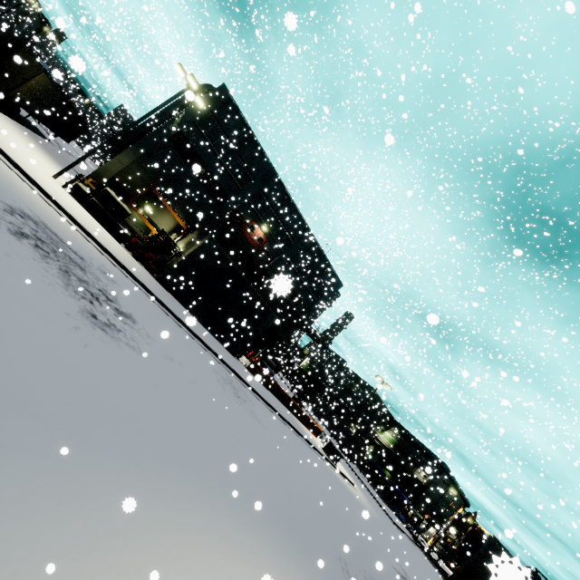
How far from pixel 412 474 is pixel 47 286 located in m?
80.1

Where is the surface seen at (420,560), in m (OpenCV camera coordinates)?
(13.92, 28.96, 31.05)

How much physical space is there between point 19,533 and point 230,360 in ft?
61.7

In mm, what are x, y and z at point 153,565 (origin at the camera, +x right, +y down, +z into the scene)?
(-1898, 3840, 4035)

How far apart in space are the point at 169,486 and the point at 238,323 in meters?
18.6

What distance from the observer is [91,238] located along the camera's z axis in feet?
46.4

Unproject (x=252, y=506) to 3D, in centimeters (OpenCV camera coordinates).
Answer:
(-102, 587, 788)

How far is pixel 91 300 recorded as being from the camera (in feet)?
29.4

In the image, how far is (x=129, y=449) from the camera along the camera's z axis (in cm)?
538

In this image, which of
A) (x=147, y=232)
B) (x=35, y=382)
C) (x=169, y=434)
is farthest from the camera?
(x=147, y=232)

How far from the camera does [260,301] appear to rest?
24281 millimetres

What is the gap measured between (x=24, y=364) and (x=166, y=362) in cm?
587

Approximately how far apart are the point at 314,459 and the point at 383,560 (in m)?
7.01

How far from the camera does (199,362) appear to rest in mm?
14531

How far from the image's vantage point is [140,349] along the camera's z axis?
30.9 ft

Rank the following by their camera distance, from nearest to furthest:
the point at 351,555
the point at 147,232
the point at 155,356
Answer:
the point at 155,356 < the point at 351,555 < the point at 147,232

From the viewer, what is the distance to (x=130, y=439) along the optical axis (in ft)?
18.5

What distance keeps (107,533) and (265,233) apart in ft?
95.2

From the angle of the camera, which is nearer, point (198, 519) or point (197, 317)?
point (198, 519)

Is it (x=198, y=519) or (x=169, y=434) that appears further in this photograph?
(x=169, y=434)

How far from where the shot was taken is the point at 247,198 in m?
29.2

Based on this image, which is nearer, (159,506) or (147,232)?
(159,506)

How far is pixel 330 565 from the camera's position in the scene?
30.9 ft
